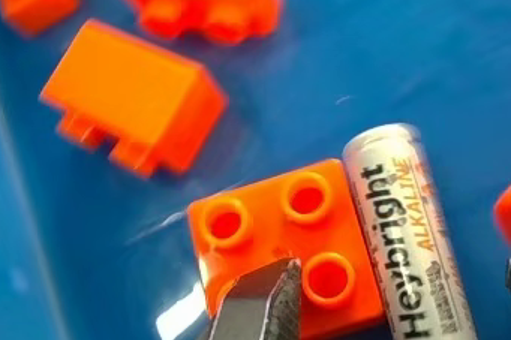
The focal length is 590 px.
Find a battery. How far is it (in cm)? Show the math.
Pixel: (414, 262)
Opposite edges: (375, 271), (451, 250)
Size in the image = sqrt((451 - 375)^2 + (271 - 250)^2) = 79 px
True size ≈ 1.5 cm
Depth = focal length * true size / size in the image = 590 * 1.5 / 79 = 11.2 cm
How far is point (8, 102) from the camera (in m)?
0.147
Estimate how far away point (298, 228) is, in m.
0.114
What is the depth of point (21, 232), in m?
0.134
